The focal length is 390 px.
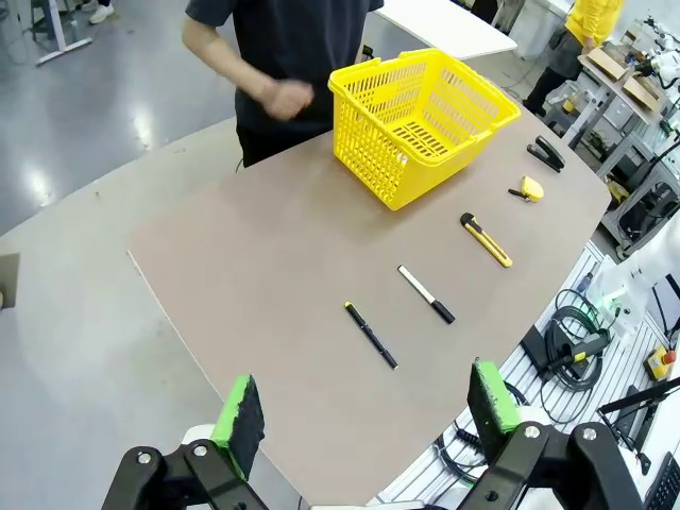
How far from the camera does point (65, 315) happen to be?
1315mm

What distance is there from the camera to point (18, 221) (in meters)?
1.476

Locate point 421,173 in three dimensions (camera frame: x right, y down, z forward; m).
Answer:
(0.136, -0.138, 0.610)

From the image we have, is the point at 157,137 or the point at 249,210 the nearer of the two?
the point at 249,210

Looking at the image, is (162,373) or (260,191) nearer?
(260,191)

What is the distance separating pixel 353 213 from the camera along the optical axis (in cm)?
72.7

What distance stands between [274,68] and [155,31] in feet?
8.406

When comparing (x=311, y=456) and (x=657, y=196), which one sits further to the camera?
(x=657, y=196)

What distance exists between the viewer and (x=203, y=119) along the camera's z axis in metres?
2.072

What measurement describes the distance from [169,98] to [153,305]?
140.3 centimetres

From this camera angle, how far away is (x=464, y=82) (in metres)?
0.769

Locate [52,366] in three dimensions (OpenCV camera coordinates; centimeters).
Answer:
(-114.5, 43.4, 120.1)

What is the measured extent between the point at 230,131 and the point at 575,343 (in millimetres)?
1892

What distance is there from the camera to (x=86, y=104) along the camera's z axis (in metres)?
1.945

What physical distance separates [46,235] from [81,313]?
486 millimetres

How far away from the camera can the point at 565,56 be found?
6.990 feet

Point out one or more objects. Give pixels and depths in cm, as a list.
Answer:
- pen [371, 334]: 60.8 cm

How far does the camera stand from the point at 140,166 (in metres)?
1.755
